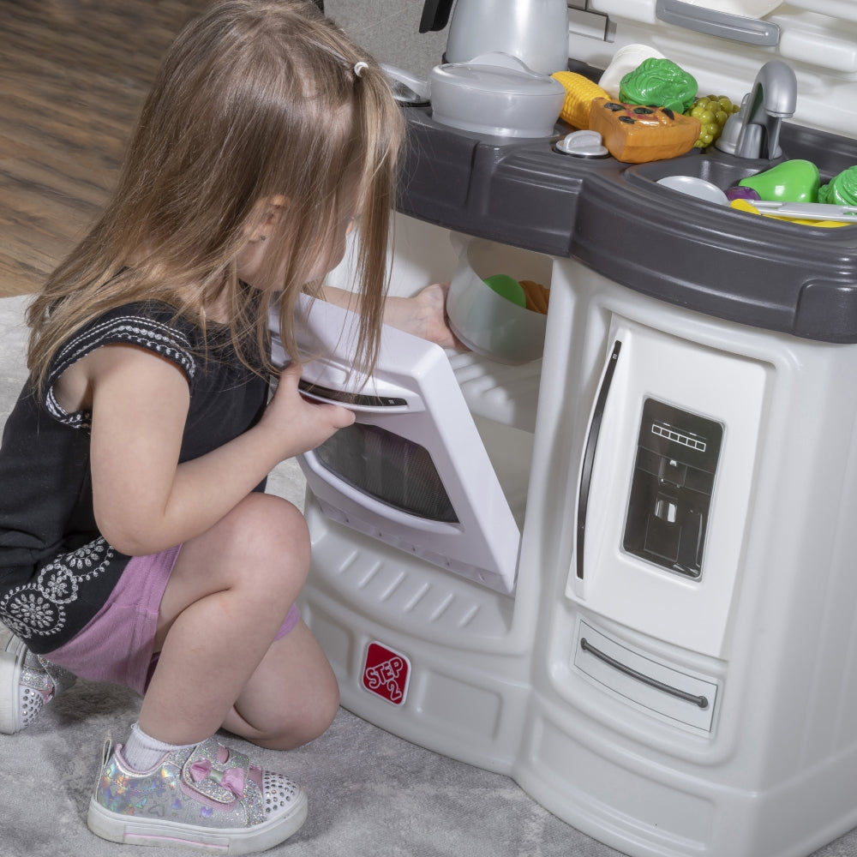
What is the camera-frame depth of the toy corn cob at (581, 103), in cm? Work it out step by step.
Edges: (554, 73), (590, 128)
Physical size across the view: about 5.6 cm
Size in pixels = sqrt((590 - 554)^2 + (128 - 73)^2) = 66 px
Focal length: about 2830 px
Distance from the camera = focal length * physical size / size in pixels = 2830 * 5.6 / 66 = 240.1 cm
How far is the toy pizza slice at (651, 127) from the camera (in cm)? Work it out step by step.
Edges: (588, 120), (698, 138)
Physical size across the view: about 9.1 cm
Size in pixels = sqrt((698 - 588)^2 + (138 - 120)^2) = 111 px
Distance from the camera = focal length * physical size / size in pixels = 2830 * 9.1 / 111 = 232.0 cm
